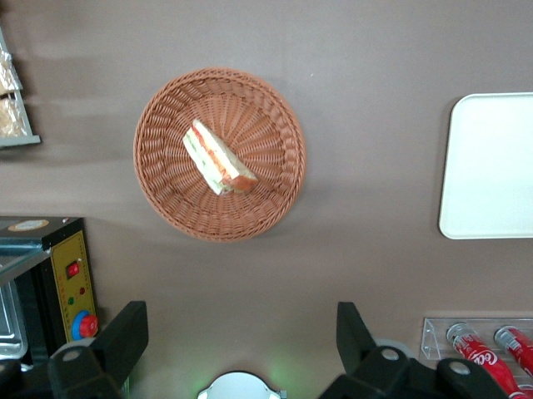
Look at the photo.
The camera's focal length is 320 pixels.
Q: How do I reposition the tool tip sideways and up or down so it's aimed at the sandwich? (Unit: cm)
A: left by 6 / up by 7
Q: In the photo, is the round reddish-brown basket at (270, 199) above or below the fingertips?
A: Above
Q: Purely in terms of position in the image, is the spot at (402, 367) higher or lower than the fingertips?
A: Lower
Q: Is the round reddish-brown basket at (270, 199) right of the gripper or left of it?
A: right
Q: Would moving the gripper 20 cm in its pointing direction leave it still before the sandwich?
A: Yes
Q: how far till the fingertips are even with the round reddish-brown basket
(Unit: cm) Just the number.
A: 43
